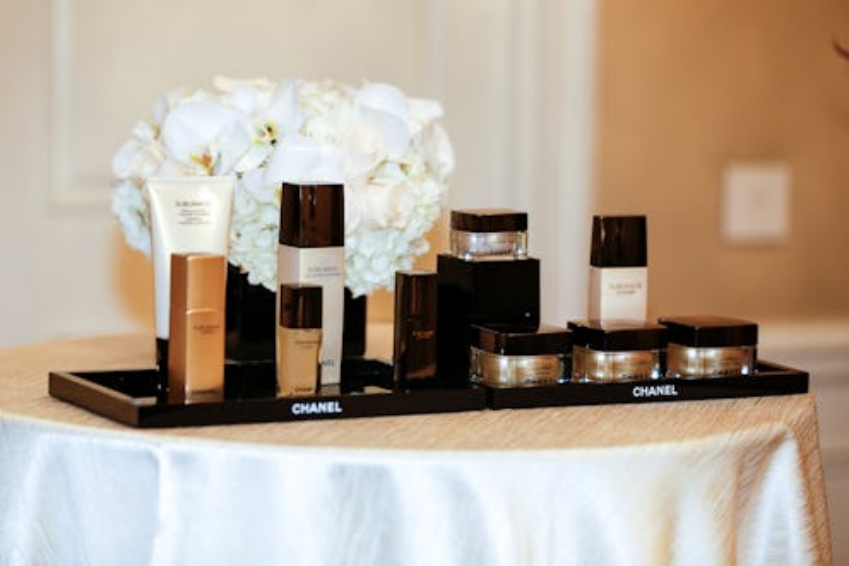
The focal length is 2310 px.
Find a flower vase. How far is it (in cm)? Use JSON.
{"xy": [262, 322], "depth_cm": 192.5}
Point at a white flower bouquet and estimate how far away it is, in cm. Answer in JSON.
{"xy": [298, 149], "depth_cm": 182.9}
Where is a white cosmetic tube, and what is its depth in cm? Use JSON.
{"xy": [184, 233], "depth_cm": 174.6}
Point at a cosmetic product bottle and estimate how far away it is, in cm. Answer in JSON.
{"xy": [317, 259], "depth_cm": 175.1}
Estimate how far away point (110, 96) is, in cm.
246.1
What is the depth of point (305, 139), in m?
1.837
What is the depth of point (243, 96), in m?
1.864
